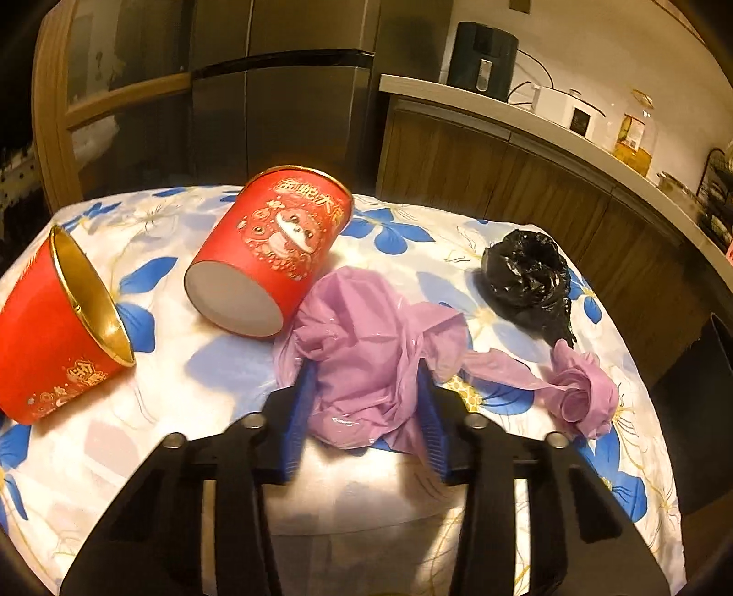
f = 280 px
For this image, is the camera closer to the crumpled purple plastic bag at (366, 353) or not, when compared with the spot at pixel (552, 333)? Reply YES or NO.
YES

How far off is the black bag at (527, 280) from whoever took this picture? I need it in inches. Just the number.
6.7

how far is it the smaller purple wad at (577, 389) to the black bag at (527, 280)
I need it in inches. Just the number.
3.4

What's the camera depth reading for the smaller purple wad at (577, 389)? I need it in inches. Just the number.
4.1

Quick sanity check: the spot at pixel (139, 308) more than 2 inches out from the camera? Reply YES or NO.
YES

Report the depth value at the spot at pixel (308, 345). I need it in inches. Just the number.
4.5

